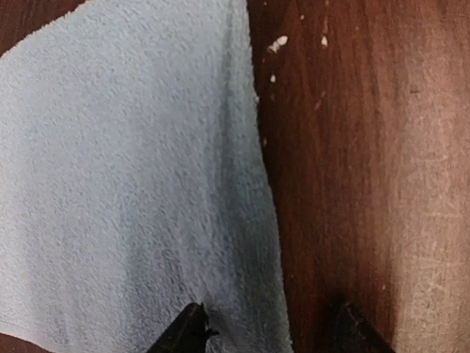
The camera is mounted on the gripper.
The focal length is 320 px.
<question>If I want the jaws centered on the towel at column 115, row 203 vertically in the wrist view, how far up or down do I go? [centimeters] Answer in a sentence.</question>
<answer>The vertical component of the towel's offset from the gripper axis, in the wrist image, is 2.2 cm up.</answer>
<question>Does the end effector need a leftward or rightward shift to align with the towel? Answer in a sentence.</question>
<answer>From the hand's current position, the towel is to the left.</answer>
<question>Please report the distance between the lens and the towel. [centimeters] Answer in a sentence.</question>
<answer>From the look of it, the towel is 11.5 cm from the camera.</answer>
